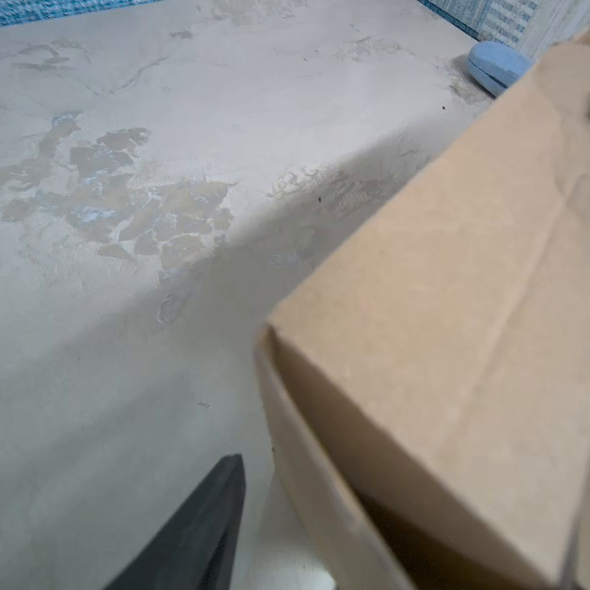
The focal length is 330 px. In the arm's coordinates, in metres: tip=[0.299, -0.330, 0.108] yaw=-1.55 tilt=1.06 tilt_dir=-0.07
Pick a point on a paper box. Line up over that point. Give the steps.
Paper box: at (477, 306)
Spot straight below the gripper: (339, 475)
Gap right in the image: about 0.013 m
Gap up in the image: about 0.018 m
Image right, in the arm's axes = (cos(yaw), sin(yaw)) = (cos(-1.55), sin(-1.55)) = (0.021, -1.000)
Image up, in the arm's axes = (-sin(yaw), cos(yaw)) = (1.000, 0.021)
Move = gap right * image right + gap up * image up = 0.013 * (0.021, -1.000) + 0.018 * (1.000, 0.021) = (0.018, -0.013) m
Goal = tip + move = (0.299, -0.330) + (0.018, -0.013) = (0.317, -0.343) m
Length of the move = sqrt(0.018^2 + (-0.013)^2) = 0.022 m
Already lined up (within 0.02 m)? 0.022 >= 0.02, so no
